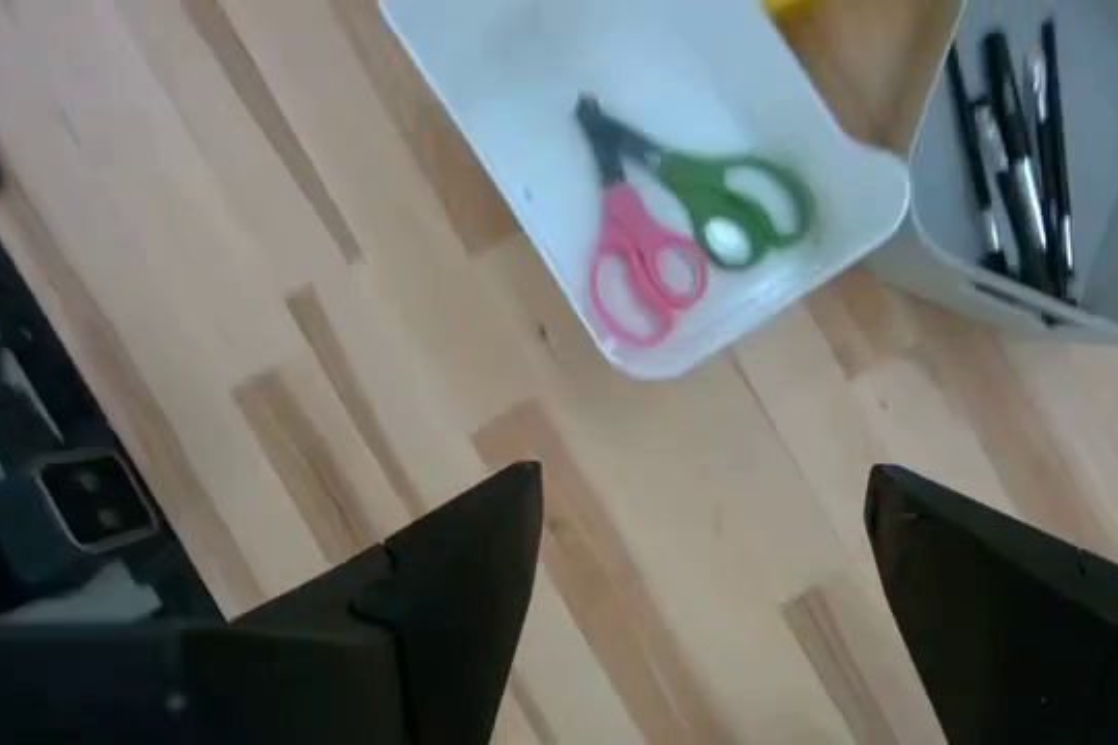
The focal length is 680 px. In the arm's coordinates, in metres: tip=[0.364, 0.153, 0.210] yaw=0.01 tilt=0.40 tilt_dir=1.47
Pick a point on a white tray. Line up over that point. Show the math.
White tray: pixel (688, 65)
Going straight down, the gripper lands at: (644, 433)
Gap right in the picture ≈ 0.021 m
Gap up in the picture ≈ 0.182 m
Picture right, in the arm's axes = (cos(yaw), sin(yaw)) = (cos(0.01), sin(0.01)) = (1.000, 0.010)
Picture up, in the arm's axes = (-sin(yaw), cos(yaw)) = (-0.010, 1.000)
Move = gap right × picture right + gap up × picture up = 0.021 × (1.000, 0.010) + 0.182 × (-0.010, 1.000) = (0.019, 0.182) m
Goal = tip + move = (0.364, 0.153) + (0.019, 0.182) = (0.383, 0.335) m
Length of the move = √(0.019² + 0.182²) = 0.183 m
Lined up already (within 0.02 m)? 0.183 ≥ 0.02, so no
